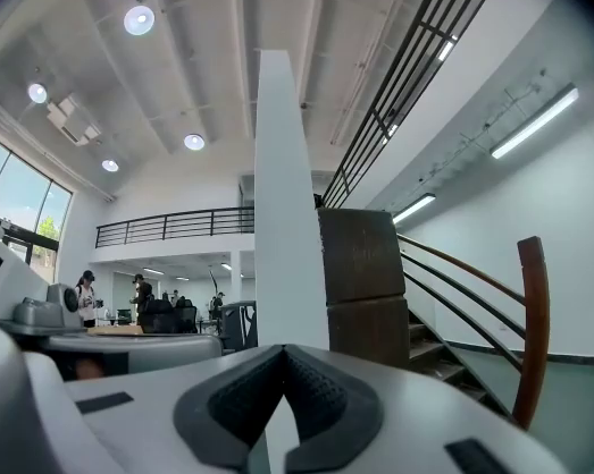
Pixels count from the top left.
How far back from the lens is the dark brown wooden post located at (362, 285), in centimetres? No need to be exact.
23 centimetres.

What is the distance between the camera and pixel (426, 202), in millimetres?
2195 millimetres.

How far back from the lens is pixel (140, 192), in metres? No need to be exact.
4.92 metres.

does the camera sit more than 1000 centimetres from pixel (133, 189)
No.

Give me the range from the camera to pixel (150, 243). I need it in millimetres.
4260 millimetres.

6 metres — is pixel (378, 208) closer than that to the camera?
Yes.

